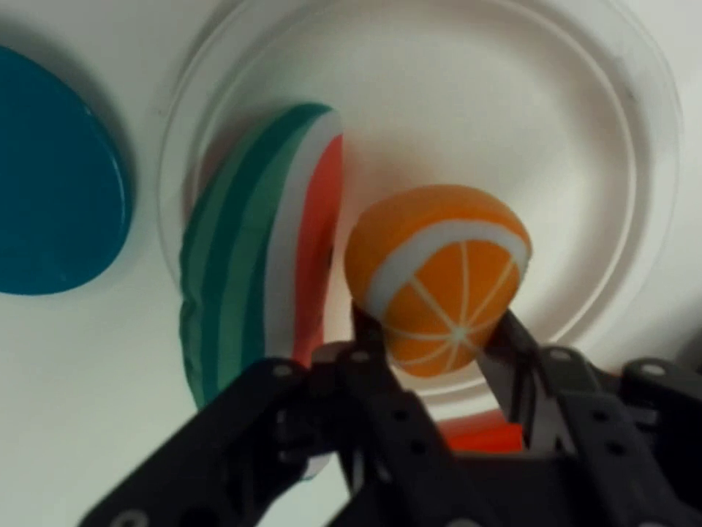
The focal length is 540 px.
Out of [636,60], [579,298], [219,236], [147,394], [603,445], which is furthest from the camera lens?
[147,394]

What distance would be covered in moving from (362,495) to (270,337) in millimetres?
75

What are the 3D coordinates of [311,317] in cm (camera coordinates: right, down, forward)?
(-1.3, 1.7, 17.0)

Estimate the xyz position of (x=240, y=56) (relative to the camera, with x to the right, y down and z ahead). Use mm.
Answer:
(-36, -66, 170)

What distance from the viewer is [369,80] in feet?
0.591

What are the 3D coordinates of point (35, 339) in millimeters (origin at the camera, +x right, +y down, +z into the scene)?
(-143, 34, 236)

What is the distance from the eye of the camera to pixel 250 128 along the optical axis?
0.178 m

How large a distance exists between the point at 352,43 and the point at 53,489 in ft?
0.911

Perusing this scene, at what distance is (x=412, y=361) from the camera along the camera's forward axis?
15.4 cm

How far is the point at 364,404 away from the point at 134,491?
0.042 meters

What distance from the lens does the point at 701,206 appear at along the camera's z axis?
20.4cm

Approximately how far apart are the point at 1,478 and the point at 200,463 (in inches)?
10.41

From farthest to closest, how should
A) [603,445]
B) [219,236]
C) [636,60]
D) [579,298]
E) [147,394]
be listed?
[147,394] → [579,298] → [636,60] → [219,236] → [603,445]

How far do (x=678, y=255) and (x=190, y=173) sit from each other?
18.6 cm

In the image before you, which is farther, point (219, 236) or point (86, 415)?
point (86, 415)

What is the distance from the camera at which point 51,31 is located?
0.573ft

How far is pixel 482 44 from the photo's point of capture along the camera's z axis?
174 millimetres

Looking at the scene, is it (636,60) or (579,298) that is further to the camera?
(579,298)

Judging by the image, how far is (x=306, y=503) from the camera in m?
0.290

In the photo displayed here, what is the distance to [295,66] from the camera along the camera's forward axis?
0.576 ft

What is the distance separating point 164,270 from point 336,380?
123mm

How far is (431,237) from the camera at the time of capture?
0.142 meters

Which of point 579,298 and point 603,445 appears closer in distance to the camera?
point 603,445
